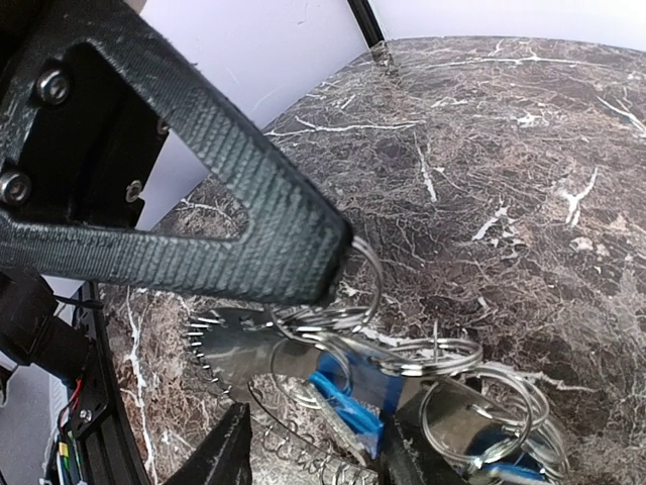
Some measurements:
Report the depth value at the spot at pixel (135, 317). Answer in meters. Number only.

0.353

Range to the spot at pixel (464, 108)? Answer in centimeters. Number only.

33.8

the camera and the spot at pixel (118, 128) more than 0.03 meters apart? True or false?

True.

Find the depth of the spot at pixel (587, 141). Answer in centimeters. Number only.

22.7

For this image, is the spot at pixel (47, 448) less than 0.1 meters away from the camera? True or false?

False.

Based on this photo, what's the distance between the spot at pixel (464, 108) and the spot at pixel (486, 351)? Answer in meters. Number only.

0.275

